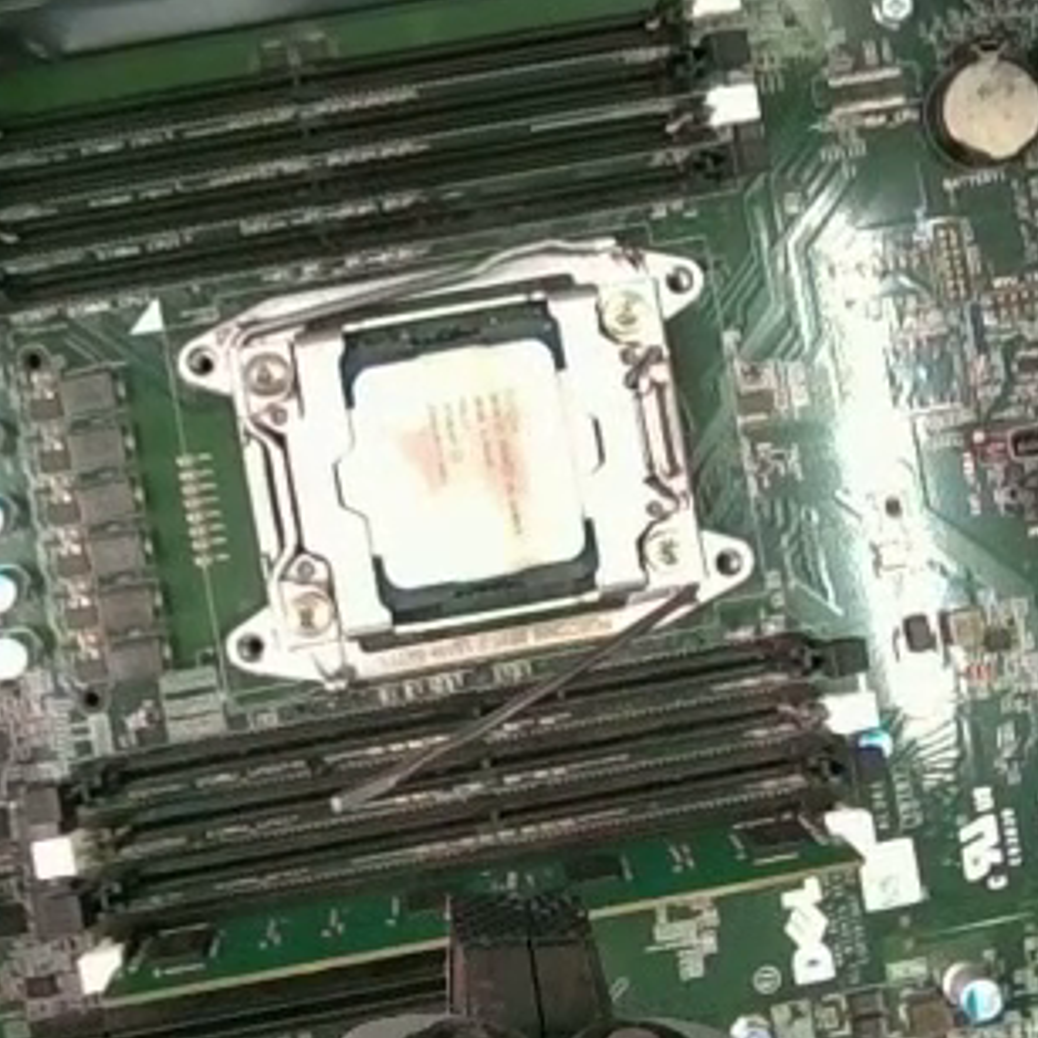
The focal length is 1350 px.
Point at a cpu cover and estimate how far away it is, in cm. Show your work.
Pixel: (275, 485)
Endpoints: (250, 498), (680, 424)
Size in the image = sqrt((680 - 250)^2 + (498 - 424)^2) = 436 px
Actual size: about 8.4 cm
Distance from the camera = focal length * actual size / size in the image = 1350 * 8.4 / 436 = 26.0 cm
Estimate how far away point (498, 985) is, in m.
0.133
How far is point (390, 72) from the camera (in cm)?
26.0
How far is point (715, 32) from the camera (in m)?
0.248
